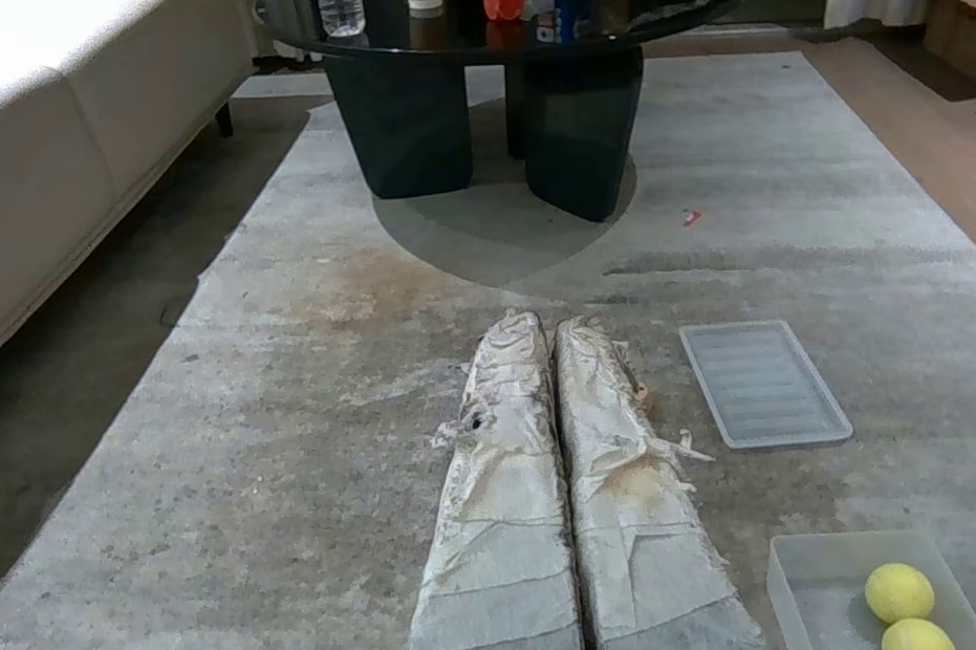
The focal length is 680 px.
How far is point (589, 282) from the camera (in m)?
1.287
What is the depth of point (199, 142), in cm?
191.5
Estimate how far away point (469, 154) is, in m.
1.534
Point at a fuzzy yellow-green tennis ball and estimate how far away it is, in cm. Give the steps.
Location: (899, 593)
Edge pixels: (894, 563), (903, 618)
Size in pixels = sqrt((903 - 894)^2 + (618 - 563)^2) = 56 px
Real size: about 5.8 cm
Depth = focal length * real size / size in pixels = 680 * 5.8 / 56 = 70.4 cm
